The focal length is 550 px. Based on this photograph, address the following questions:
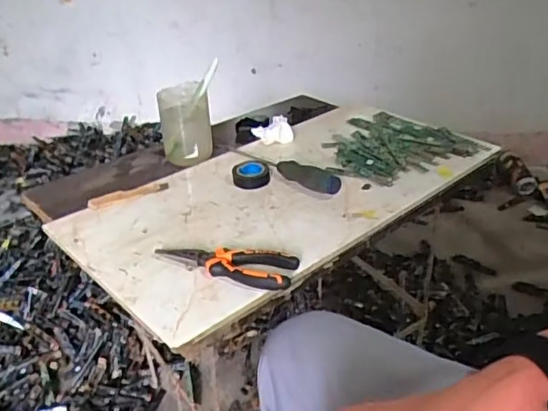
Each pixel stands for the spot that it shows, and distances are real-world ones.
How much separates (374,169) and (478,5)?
61.3cm

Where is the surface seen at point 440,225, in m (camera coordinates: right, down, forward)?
(0.395, 0.047, 1.312)

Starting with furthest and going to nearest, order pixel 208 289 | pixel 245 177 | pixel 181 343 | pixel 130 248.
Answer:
pixel 245 177 > pixel 130 248 > pixel 208 289 > pixel 181 343

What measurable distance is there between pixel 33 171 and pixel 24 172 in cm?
2.4

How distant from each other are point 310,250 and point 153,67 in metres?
1.140

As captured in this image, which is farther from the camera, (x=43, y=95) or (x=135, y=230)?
(x=43, y=95)

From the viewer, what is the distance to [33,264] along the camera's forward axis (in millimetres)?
1271

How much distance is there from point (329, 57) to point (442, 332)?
0.730 metres

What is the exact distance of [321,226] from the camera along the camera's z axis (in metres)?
0.672

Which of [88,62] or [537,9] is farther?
[88,62]

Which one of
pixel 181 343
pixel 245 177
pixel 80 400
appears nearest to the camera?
pixel 181 343

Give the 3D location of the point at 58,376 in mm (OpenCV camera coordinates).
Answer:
(-401, 319, 1038)

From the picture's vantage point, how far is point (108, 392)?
100.7 centimetres

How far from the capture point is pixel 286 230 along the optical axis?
662 mm

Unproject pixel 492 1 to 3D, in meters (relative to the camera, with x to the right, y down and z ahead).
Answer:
(0.443, -0.413, 1.120)

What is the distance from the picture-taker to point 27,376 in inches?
40.50

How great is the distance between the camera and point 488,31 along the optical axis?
1.195m

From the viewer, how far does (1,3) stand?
1551mm

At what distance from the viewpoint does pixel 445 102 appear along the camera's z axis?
4.580 feet

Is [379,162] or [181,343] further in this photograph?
[379,162]

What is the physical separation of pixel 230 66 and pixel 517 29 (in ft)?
2.351

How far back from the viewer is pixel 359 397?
45.5 cm

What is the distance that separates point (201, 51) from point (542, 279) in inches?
40.67
